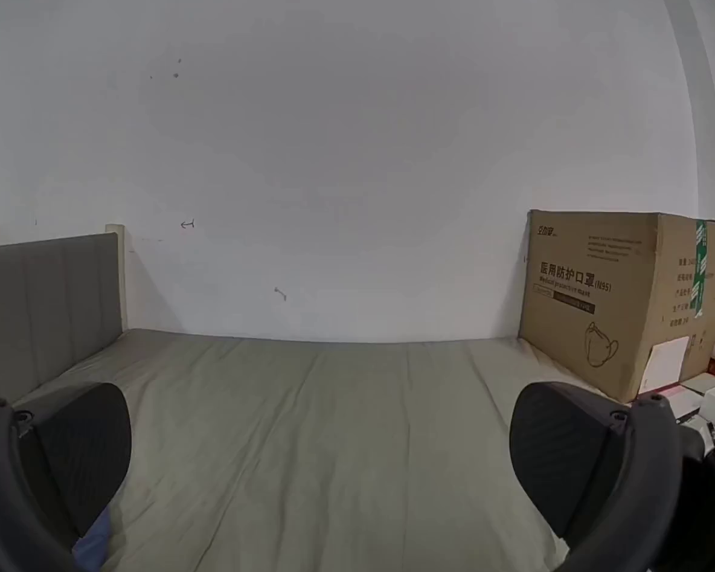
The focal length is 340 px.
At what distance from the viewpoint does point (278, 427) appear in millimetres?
669

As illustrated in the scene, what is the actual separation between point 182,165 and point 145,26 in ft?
2.001

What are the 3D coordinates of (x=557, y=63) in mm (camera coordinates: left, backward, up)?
(-883, -1084, 881)

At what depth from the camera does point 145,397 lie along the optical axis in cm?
68.1

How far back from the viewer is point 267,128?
1.024 meters

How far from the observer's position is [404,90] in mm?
1052

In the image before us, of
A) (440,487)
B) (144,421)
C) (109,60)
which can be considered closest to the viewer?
(440,487)

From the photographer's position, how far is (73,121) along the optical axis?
2.949 ft

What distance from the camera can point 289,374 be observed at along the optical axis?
920mm

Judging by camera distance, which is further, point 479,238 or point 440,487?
point 479,238

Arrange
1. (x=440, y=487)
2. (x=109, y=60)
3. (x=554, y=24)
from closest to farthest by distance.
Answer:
1. (x=440, y=487)
2. (x=109, y=60)
3. (x=554, y=24)

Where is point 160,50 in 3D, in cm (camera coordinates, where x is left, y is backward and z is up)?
(70.8, -89.6, 83.7)

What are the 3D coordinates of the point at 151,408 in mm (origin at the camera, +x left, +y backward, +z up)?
(443, -649, -290)

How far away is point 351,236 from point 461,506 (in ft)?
2.846

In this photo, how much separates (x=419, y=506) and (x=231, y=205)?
99.6 centimetres

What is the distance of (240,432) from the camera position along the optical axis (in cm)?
63.6

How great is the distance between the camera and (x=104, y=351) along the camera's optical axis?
2.820 feet

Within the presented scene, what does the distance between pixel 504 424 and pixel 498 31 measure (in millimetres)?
1354

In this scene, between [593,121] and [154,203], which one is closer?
[154,203]

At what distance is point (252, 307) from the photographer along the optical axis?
1146mm

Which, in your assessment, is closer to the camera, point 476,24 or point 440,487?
point 440,487

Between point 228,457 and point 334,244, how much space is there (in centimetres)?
75.7

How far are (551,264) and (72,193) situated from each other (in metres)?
1.792
